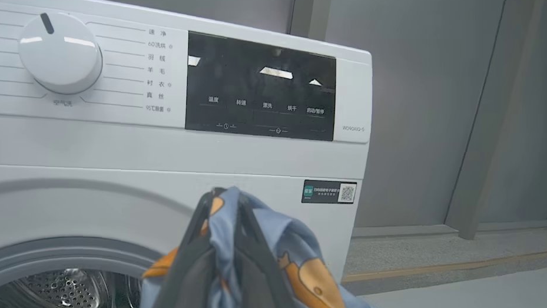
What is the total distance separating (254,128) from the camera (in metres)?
0.28

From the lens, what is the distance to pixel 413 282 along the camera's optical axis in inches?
56.84

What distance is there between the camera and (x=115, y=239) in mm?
246

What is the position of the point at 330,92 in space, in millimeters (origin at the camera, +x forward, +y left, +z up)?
(307, -56, 62)

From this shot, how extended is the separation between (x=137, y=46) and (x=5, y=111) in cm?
11.5

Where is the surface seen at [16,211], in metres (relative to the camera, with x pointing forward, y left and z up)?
(0.208, 0.217, -0.048)

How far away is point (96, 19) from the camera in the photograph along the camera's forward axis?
218 millimetres

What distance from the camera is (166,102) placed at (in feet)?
0.79

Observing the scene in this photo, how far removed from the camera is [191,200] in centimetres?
25.3

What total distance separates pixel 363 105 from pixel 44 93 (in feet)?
0.98

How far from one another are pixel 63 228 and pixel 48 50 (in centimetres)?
15.1

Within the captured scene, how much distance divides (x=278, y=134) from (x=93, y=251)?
20.9 centimetres

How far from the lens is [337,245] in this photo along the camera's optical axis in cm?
32.3

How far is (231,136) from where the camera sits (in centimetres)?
26.8

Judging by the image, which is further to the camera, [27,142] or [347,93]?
[347,93]

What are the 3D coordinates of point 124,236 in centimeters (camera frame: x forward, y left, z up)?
(24.6, 13.8, -7.7)

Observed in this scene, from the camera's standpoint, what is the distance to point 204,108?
10.11 inches

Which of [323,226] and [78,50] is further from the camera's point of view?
[323,226]

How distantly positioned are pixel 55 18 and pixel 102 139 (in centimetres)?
10.0

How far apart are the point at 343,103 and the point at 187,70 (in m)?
0.16
